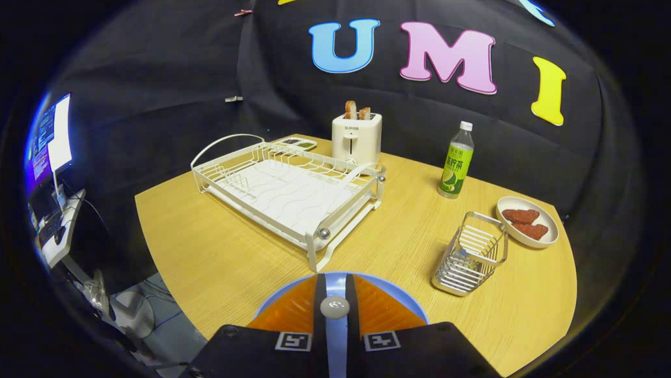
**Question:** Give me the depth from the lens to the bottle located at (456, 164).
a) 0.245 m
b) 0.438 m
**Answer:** b) 0.438 m

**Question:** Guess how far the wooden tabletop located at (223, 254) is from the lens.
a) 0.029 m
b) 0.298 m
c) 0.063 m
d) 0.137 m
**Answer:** b) 0.298 m

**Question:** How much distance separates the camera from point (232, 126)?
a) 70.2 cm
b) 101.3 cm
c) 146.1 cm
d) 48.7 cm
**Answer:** b) 101.3 cm

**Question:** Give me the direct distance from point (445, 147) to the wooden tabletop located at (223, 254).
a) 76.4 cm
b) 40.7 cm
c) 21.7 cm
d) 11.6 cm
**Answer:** a) 76.4 cm

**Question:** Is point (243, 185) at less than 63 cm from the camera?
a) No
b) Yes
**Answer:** b) Yes

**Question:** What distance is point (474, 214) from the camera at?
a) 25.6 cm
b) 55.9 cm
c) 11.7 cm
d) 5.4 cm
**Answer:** a) 25.6 cm

